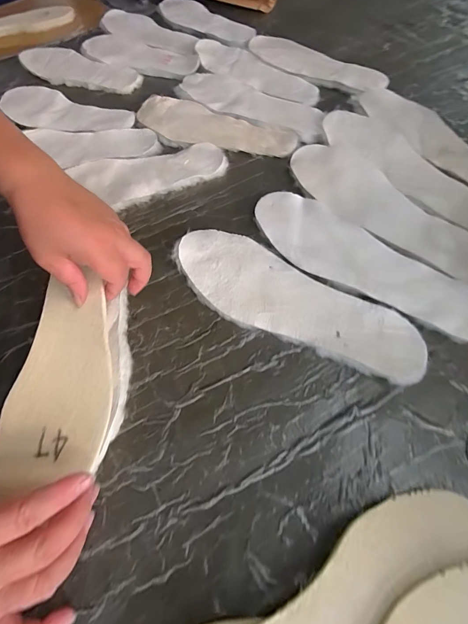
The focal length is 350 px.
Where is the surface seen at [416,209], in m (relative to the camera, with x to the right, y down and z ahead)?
(0.217, -0.131, 0.419)

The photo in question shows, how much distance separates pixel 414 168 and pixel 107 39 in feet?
2.063

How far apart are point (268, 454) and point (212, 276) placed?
0.551 ft

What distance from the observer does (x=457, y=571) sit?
29.4 cm

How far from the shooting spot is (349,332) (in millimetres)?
362

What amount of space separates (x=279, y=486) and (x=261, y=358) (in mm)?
99

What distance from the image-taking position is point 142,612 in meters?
0.298

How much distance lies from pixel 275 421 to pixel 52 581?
0.622 ft

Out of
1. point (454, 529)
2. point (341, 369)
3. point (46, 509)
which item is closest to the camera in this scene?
point (46, 509)

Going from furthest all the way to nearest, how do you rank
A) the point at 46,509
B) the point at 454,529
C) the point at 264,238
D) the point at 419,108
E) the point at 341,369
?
the point at 419,108
the point at 264,238
the point at 341,369
the point at 454,529
the point at 46,509

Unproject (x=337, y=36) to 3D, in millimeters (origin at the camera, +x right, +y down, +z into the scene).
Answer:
(212, -555, 593)

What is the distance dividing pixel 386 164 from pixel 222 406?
35.7cm

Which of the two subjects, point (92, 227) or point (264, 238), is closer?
point (92, 227)

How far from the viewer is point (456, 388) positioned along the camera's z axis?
36.1 centimetres

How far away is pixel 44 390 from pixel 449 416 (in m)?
0.350

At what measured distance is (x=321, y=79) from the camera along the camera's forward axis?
516 mm

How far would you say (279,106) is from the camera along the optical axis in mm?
492

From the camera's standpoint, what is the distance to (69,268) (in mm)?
297

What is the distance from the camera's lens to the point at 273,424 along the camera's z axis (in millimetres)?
347

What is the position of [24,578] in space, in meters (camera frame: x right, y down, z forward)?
(-0.136, 0.158, 0.262)

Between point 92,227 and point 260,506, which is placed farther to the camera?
point 260,506

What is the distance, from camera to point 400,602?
0.287 metres

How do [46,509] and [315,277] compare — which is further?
[315,277]
